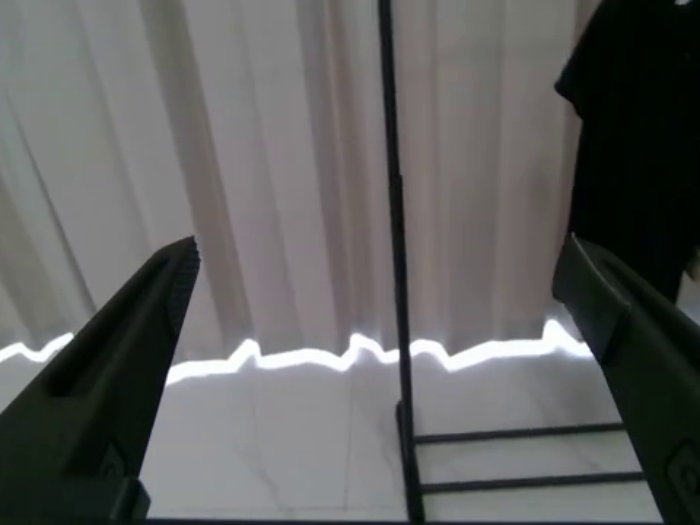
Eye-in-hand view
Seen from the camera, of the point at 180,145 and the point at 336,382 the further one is the point at 336,382.
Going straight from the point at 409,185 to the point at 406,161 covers 0.066 m.
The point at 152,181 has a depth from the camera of 1.193 m.
